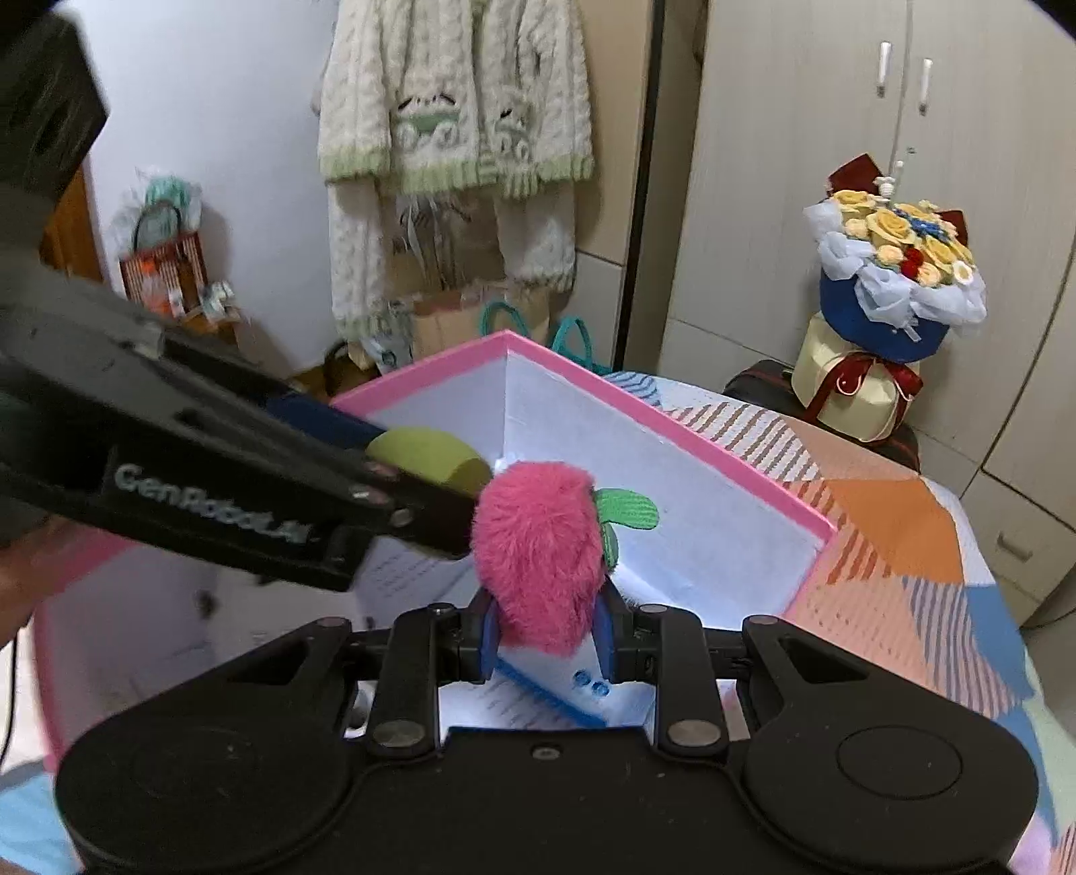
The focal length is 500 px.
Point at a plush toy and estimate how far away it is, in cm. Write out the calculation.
Position in the image: (543, 542)
Opposite edges: (477, 507), (601, 586)
Span in the image = sqrt((601 - 477)^2 + (586 - 507)^2) = 147 px
True span: about 3.6 cm
Depth = focal length * true span / span in the image = 500 * 3.6 / 147 = 12.2 cm
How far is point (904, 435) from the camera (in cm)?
67.7
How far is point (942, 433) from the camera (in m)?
0.704
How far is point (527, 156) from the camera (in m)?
0.874
